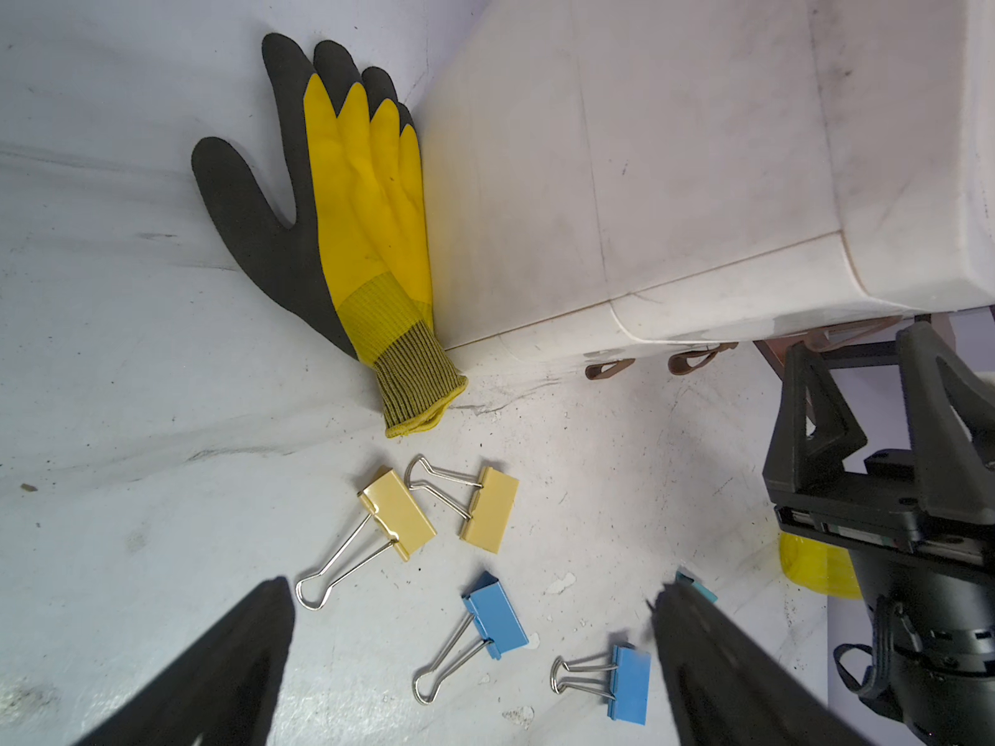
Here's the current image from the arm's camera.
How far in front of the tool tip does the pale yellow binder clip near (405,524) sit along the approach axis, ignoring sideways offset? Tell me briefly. 13 centimetres ahead.
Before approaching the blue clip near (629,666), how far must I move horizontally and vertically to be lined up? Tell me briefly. Shift 13 centimetres right and 29 centimetres down.
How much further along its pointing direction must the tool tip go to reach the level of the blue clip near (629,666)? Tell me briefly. Roughly 15 centimetres ahead of the tips.
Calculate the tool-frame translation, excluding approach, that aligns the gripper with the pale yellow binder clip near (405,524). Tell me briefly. Go 5 centimetres left and 11 centimetres down.
